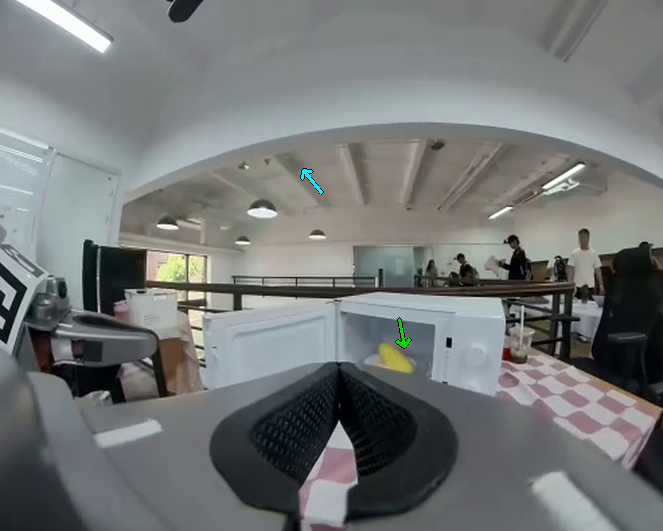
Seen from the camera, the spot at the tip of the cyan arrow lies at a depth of 432 centimeters.
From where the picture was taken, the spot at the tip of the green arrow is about 66 centimeters away.
